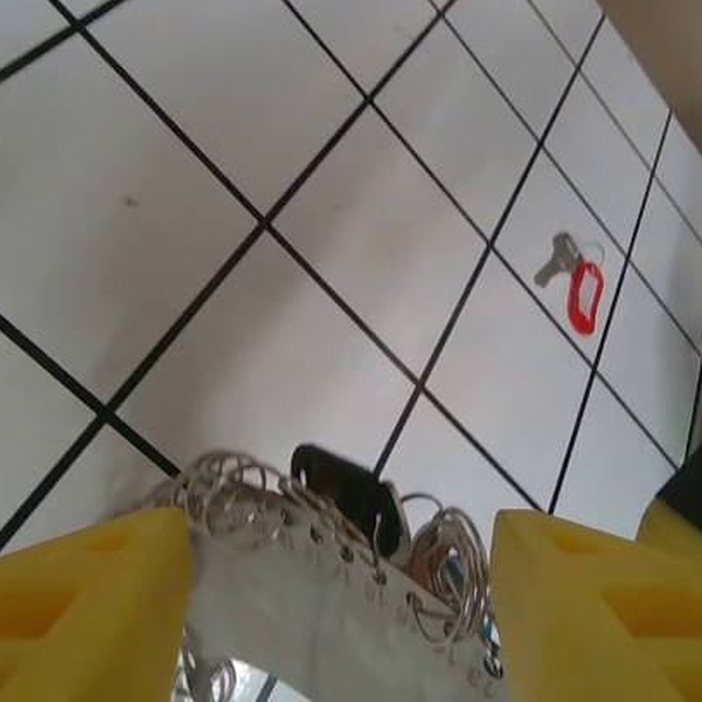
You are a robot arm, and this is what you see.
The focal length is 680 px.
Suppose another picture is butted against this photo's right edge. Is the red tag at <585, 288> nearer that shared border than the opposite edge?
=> yes
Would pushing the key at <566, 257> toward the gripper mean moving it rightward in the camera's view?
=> no
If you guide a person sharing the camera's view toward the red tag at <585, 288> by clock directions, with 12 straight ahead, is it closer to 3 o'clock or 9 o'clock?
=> 3 o'clock
